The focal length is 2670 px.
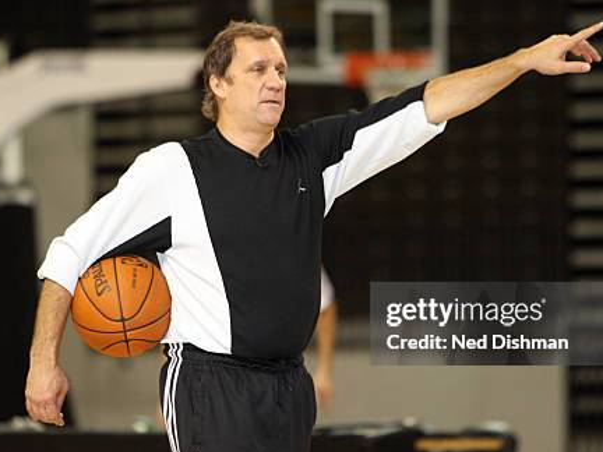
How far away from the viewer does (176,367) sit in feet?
22.1

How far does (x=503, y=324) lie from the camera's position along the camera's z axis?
26.2 ft

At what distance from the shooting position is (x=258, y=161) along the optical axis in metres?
6.83

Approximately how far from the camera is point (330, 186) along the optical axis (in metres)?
7.15

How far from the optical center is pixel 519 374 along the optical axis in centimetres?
2092

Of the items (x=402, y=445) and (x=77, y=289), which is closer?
(x=77, y=289)

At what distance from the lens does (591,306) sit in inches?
321

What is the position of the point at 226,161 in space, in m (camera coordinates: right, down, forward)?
(-0.19, -0.17, 6.82)

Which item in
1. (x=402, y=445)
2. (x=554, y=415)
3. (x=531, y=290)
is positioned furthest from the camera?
(x=554, y=415)

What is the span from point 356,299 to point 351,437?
11516 mm

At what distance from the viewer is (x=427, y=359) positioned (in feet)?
26.6

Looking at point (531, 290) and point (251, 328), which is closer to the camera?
point (251, 328)

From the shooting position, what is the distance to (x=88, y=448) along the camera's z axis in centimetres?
1052

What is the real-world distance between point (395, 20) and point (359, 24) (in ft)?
0.97

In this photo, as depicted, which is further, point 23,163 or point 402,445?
point 23,163

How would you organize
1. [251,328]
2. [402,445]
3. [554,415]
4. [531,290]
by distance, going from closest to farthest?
1. [251,328]
2. [531,290]
3. [402,445]
4. [554,415]

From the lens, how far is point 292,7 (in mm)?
21441

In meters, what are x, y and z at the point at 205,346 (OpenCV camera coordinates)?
(-0.24, 0.30, 6.65)

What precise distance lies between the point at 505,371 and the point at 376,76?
10.8ft

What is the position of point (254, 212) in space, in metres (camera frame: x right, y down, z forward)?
(-0.12, -0.03, 6.71)

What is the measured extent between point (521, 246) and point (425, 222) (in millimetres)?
1244

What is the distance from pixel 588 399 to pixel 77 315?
13591mm

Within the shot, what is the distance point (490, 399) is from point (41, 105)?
5454 mm
